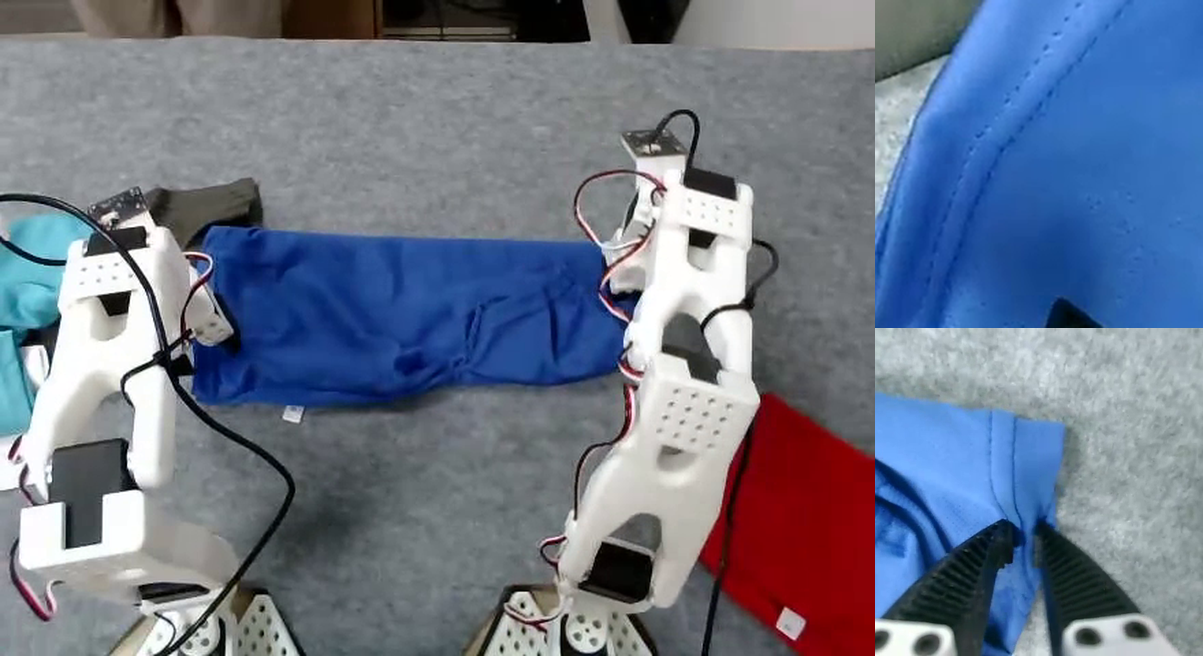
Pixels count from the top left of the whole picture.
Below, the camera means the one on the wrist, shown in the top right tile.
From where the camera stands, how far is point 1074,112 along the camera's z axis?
5.21 inches

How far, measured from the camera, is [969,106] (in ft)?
0.410

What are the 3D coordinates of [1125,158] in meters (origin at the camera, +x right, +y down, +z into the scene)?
(0.015, -0.001, 0.137)

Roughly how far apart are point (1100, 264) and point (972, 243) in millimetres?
24

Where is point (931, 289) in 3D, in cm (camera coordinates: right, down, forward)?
(-2.0, 2.4, 13.8)

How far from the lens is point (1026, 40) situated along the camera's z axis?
0.123m

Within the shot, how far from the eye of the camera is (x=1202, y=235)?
14.5 cm

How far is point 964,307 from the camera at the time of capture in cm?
14.2

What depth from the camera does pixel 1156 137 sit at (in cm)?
13.7

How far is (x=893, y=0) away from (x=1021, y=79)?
2.5cm

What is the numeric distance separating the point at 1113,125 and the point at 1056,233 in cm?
2.2

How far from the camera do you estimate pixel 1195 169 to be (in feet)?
0.461

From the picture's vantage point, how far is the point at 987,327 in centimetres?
14.3
